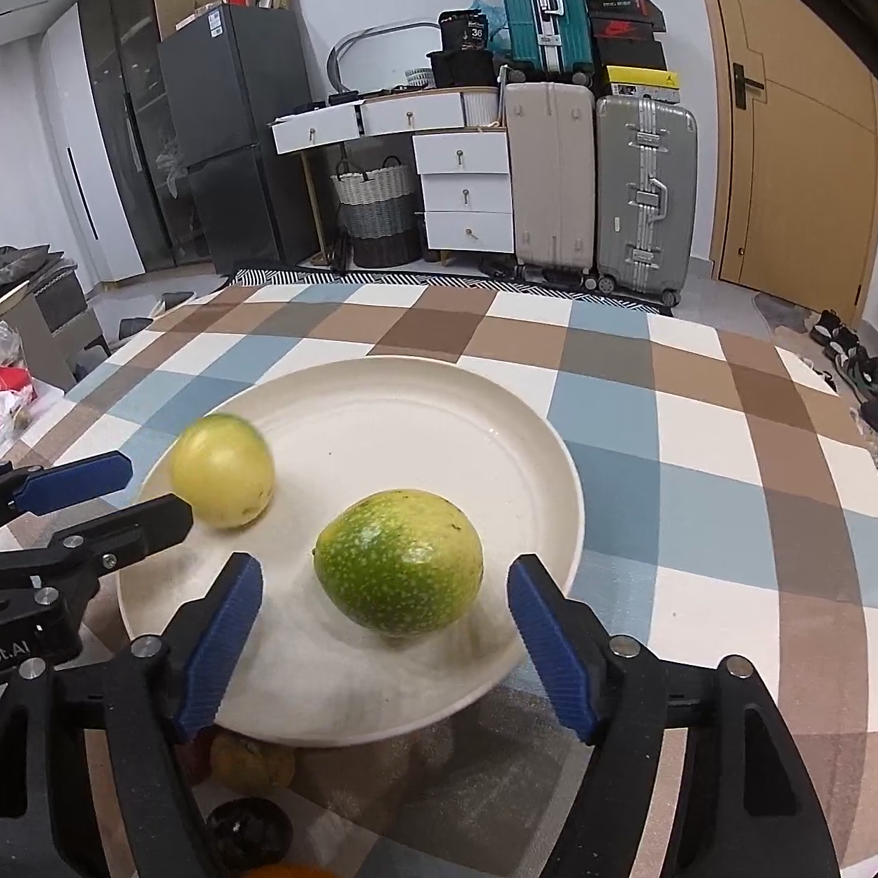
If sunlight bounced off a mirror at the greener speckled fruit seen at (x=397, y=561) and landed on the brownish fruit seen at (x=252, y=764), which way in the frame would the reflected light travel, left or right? left
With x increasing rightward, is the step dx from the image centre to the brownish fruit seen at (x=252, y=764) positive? no
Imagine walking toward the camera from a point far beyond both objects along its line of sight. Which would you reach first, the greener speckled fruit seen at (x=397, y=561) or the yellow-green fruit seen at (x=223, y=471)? the yellow-green fruit
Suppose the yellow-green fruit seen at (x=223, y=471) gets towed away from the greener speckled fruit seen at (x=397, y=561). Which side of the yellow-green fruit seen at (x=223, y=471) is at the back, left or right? right
